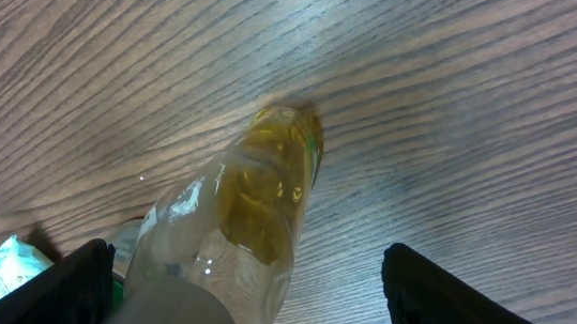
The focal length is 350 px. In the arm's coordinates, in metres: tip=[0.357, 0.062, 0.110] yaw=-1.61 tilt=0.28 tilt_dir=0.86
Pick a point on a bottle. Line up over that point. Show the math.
Bottle: at (221, 228)
Where the gripper would land: (256, 259)
Offset right in the picture ≈ -0.007 m
Offset up in the picture ≈ 0.014 m
Picture right, in the arm's axes = (cos(yaw), sin(yaw)) = (cos(-1.61), sin(-1.61)) = (-0.039, -0.999)
Picture up, in the arm's axes = (-sin(yaw), cos(yaw)) = (0.999, -0.039)
Move = offset right × picture right + offset up × picture up = -0.007 × (-0.039, -0.999) + 0.014 × (0.999, -0.039) = (0.014, 0.006) m
Goal = tip + move = (0.357, 0.062) + (0.014, 0.006) = (0.371, 0.068) m
Distance to move = √(0.014² + 0.006²) = 0.015 m
Already lined up (within 0.02 m)? 0.015 < 0.02, so yes
